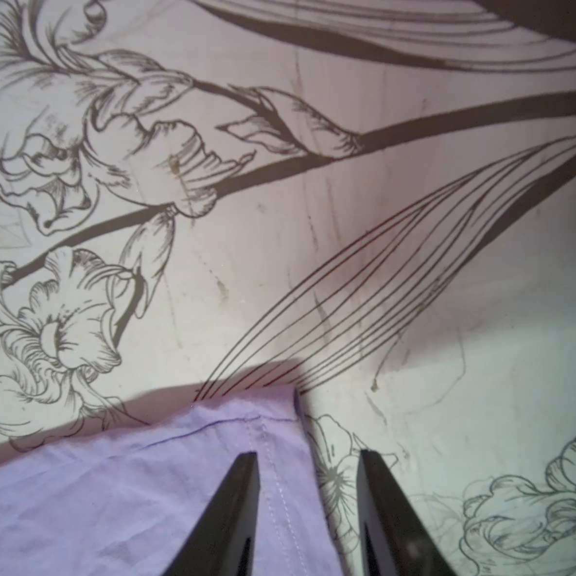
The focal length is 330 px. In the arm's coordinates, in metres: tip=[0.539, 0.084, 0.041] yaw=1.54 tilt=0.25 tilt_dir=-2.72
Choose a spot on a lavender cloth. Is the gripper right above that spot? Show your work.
Lavender cloth: at (89, 511)
Where the gripper would land: (317, 416)
Error right in the picture ~ -0.099 m
Error up in the picture ~ -0.053 m
Picture right, in the arm's axes = (cos(yaw), sin(yaw)) = (cos(1.54), sin(1.54)) = (0.031, 1.000)
Picture up, in the arm's axes = (-sin(yaw), cos(yaw)) = (-1.000, 0.031)
Move = error right * picture right + error up * picture up = -0.099 * (0.031, 1.000) + (-0.053) * (-1.000, 0.031) = (0.050, -0.101) m
New position = tip + move = (0.539, 0.084) + (0.050, -0.101) = (0.589, -0.017) m
Length of the move = sqrt(0.050**2 + (-0.101)**2) = 0.113 m
Lined up (within 0.02 m)? 0.113 >= 0.02, so no
